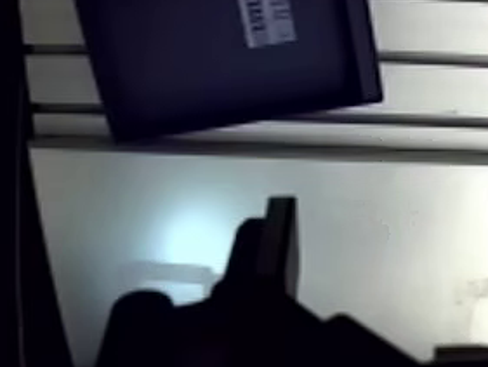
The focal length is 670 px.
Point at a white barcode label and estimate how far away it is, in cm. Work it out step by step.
Pixel: (264, 0)
Edge pixels: (242, 15), (288, 7)
Apparent span = √((288 − 242)² + (15 − 7)²) = 47 px
True span ≈ 3.4 cm
Distance from the camera = focal length × true span / apparent span = 670 × 3.4 / 47 = 48.5 cm
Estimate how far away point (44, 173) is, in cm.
52.2
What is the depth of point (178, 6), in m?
0.480
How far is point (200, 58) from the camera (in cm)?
49.3
